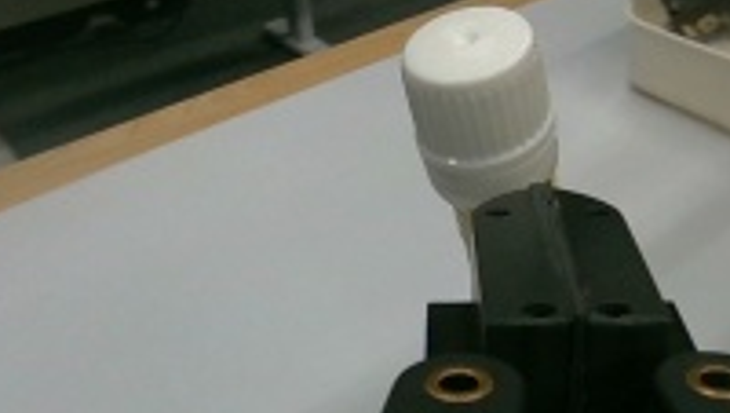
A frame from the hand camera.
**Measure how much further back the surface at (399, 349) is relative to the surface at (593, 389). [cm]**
26.1

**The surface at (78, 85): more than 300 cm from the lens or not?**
No.

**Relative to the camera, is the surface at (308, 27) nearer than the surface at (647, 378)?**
No.

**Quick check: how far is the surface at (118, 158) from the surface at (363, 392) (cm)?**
25.1

